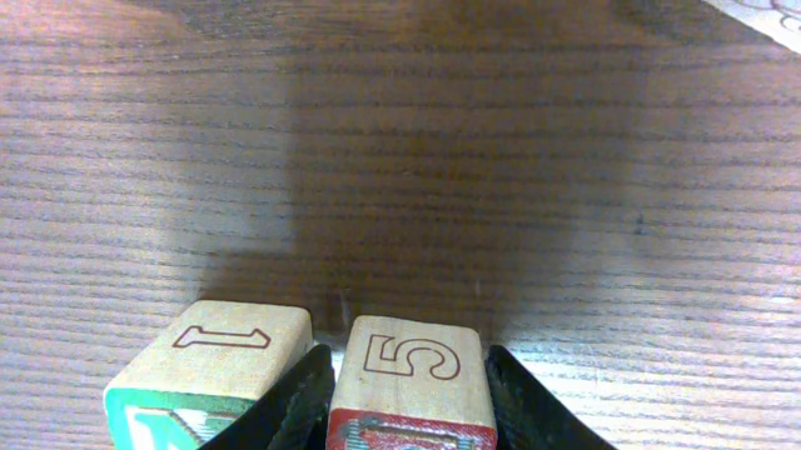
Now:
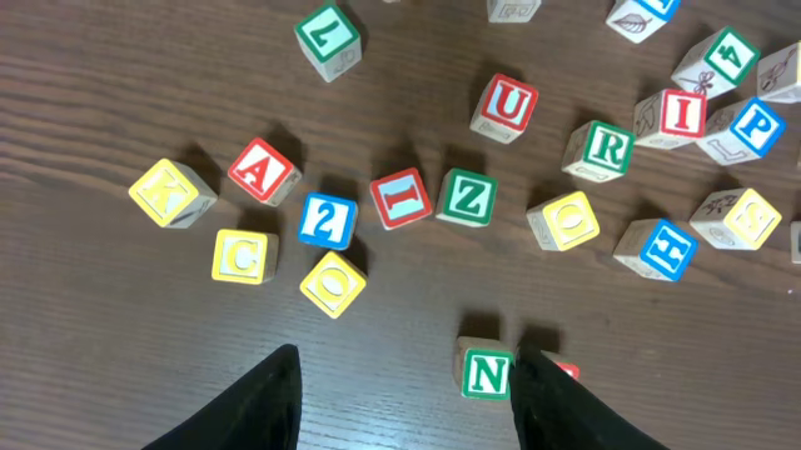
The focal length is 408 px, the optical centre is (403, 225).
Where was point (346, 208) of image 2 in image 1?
out of view
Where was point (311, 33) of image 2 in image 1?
out of view
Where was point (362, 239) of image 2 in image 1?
out of view
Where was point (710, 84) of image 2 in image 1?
out of view
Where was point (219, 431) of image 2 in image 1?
on the gripper
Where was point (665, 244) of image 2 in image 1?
out of view
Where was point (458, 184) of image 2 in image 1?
out of view
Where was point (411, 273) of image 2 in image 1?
out of view
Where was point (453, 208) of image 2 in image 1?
out of view
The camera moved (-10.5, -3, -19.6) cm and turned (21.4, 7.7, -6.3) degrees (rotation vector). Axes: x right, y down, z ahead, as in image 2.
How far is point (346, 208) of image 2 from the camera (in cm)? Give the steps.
Match in image 1: out of view, so can't triangulate
Estimated depth: about 24.3 cm
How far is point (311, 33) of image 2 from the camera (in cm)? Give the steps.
Match in image 1: out of view, so can't triangulate
Estimated depth: about 24.6 cm
